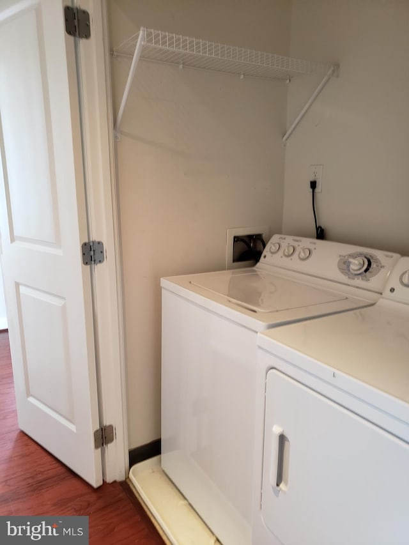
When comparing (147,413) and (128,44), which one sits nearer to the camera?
(128,44)

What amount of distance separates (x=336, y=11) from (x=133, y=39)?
87 cm

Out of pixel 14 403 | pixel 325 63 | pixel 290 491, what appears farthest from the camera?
pixel 14 403

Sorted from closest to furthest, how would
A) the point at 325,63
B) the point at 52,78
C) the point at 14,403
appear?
the point at 52,78
the point at 325,63
the point at 14,403

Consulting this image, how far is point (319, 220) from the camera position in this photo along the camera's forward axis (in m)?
1.87

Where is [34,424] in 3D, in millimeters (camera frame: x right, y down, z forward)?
(-859, 767, 2014)

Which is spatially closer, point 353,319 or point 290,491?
point 290,491

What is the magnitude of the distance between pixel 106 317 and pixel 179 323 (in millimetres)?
314

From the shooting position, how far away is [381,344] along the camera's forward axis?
101 cm

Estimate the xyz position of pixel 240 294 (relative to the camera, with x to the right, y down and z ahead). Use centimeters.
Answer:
(13, 8, 143)

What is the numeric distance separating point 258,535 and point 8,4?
2076 mm

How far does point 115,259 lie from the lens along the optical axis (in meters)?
1.60

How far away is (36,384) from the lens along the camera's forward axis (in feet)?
6.36

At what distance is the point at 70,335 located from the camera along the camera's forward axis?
1673mm

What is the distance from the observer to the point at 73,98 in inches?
55.5

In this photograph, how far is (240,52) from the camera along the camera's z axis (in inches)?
65.2

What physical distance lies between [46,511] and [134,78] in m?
1.76

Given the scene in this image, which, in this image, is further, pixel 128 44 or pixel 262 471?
pixel 128 44

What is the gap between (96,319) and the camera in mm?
1618

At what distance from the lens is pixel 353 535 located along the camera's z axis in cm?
85

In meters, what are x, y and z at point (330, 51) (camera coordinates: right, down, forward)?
(0.54, -0.94, 1.71)

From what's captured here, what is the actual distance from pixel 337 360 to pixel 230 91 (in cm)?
136

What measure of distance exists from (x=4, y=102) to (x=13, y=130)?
0.45ft
